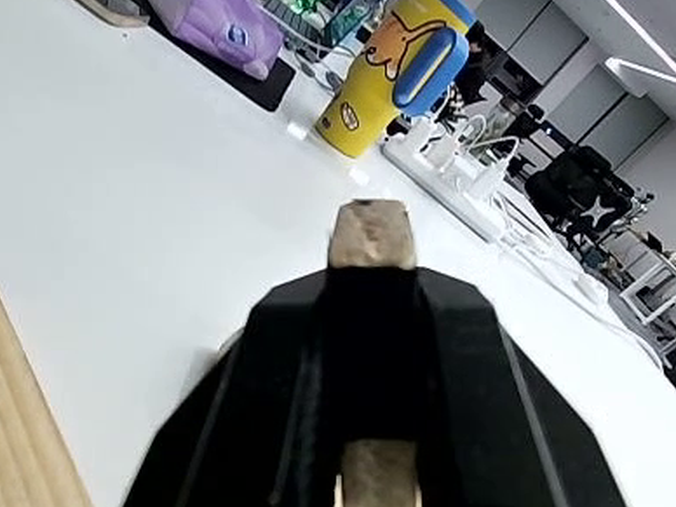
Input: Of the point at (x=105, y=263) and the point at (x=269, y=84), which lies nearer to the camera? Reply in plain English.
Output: Between the point at (x=105, y=263) and the point at (x=269, y=84), the lens is nearest to the point at (x=105, y=263).
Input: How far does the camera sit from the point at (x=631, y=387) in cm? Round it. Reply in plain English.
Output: The point at (x=631, y=387) lies at roughly 65 cm from the camera.
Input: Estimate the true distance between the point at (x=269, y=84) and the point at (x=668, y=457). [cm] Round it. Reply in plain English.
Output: The real-world distance between the point at (x=269, y=84) and the point at (x=668, y=457) is approximately 60 cm.
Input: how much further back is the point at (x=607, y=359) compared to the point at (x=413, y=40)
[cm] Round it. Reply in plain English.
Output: Depth-wise, the point at (x=607, y=359) exceeds the point at (x=413, y=40) by 12 cm.
